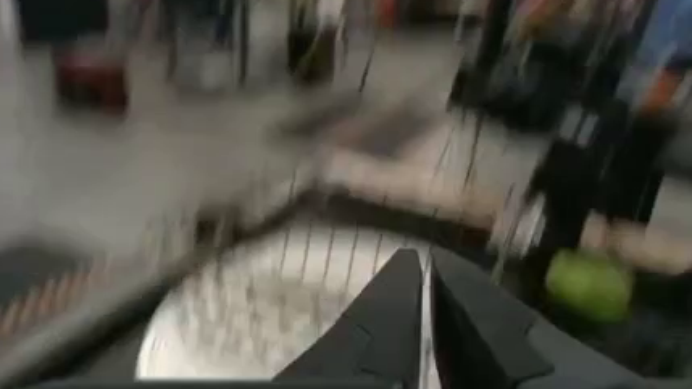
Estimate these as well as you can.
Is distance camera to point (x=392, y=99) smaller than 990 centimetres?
Yes.
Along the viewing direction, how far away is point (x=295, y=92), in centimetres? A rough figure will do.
About 400 centimetres from the camera.
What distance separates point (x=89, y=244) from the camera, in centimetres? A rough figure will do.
Roughly 211 centimetres.
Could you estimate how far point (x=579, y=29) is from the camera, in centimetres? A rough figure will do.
Around 48 centimetres.
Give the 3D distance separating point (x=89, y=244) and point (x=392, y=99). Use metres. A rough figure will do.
~2.50 metres
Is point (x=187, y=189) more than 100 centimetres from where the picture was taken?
Yes.
